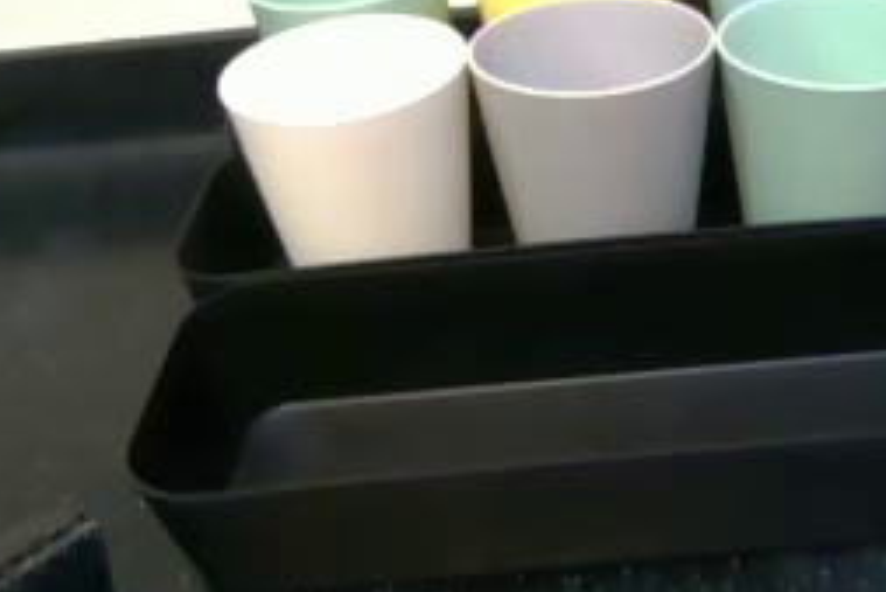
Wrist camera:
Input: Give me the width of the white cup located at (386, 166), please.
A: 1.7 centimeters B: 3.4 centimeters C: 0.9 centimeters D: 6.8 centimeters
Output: D
